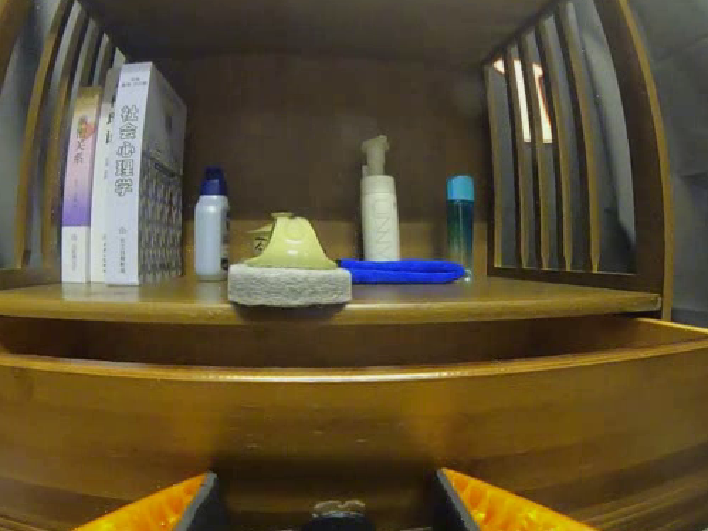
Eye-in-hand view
From the camera's point of view, how much farther is the blue cloth seen at (403, 271) than the countertop seen at (537, 300)? Use metres. Answer in a sentence.
Answer:
How much farther the blue cloth seen at (403, 271) is than the countertop seen at (537, 300) from the camera: 0.16 m.
What is the distance between the camera and the teal bottle seen at (460, 220)? Use metres. Answer in a sentence.
Answer:
The teal bottle seen at (460, 220) appears at a camera distance of 0.54 m.
Tell me the distance from the viewpoint to the blue cap seen at (216, 182). Use metres. Answer in a sentence.
Answer:
The blue cap seen at (216, 182) appears at a camera distance of 0.47 m.
Point (162, 459) and the grey sponge seen at (290, 287): how much farther off is the second one? Use metres. Answer in a sentence.
Answer:
The extra depth of the grey sponge seen at (290, 287) over point (162, 459) is 0.12 m.
Tell me the distance between the camera and the pump bottle seen at (380, 205). Use metres. Answer in a sentence.
Answer:
In camera coordinates, the pump bottle seen at (380, 205) has a depth of 0.54 m.
